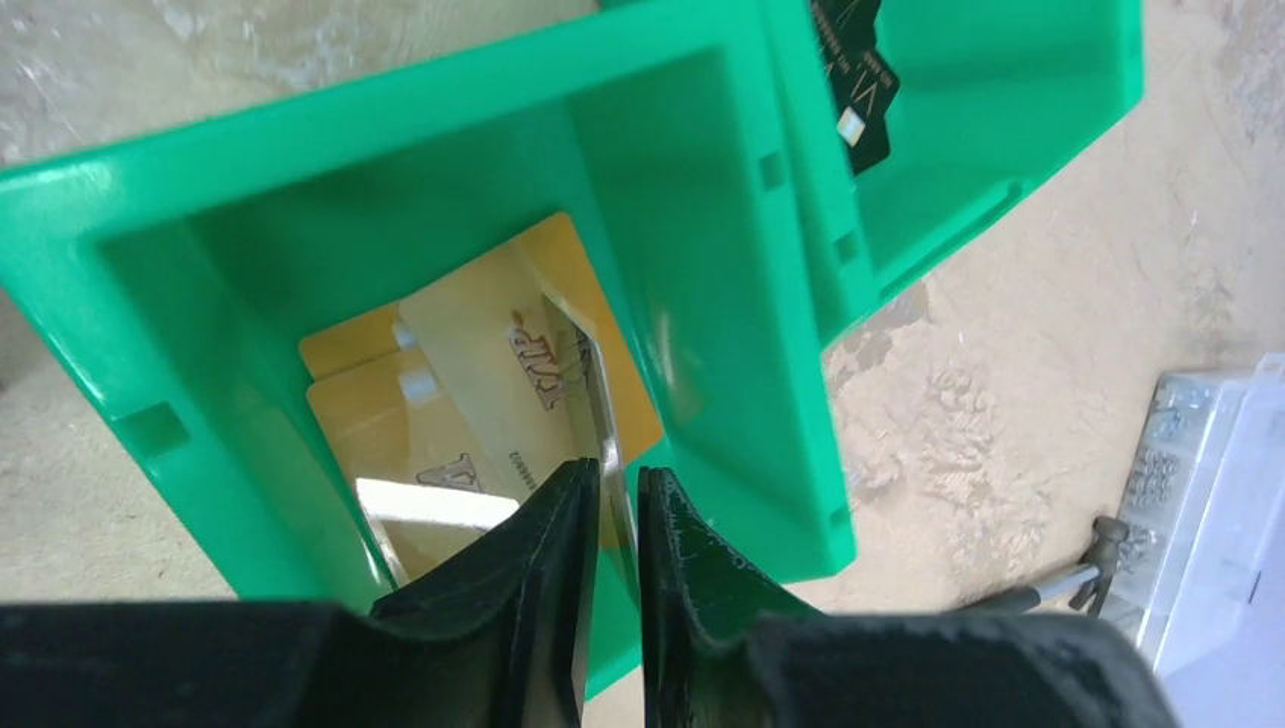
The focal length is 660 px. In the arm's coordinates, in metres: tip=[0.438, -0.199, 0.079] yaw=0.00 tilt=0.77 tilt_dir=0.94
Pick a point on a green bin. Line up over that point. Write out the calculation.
Green bin: pixel (211, 235)
Where the gripper would land: (532, 410)
Error right in the image ≈ -0.075 m
Error up in the image ≈ 0.052 m
Image right, in the arm's axes = (cos(yaw), sin(yaw)) = (cos(0.00), sin(0.00)) = (1.000, 0.000)
Image up, in the arm's axes = (-sin(yaw), cos(yaw)) = (0.000, 1.000)
Move = error right × image right + error up × image up = -0.075 × (1.000, 0.000) + 0.052 × (0.000, 1.000) = (-0.075, 0.052) m
Goal = tip + move = (0.438, -0.199) + (-0.075, 0.052) = (0.363, -0.147) m
Distance to move = √((-0.075)² + 0.052²) = 0.091 m
Lined up before moving (within 0.02 m)? 0.091 ≥ 0.02, so no
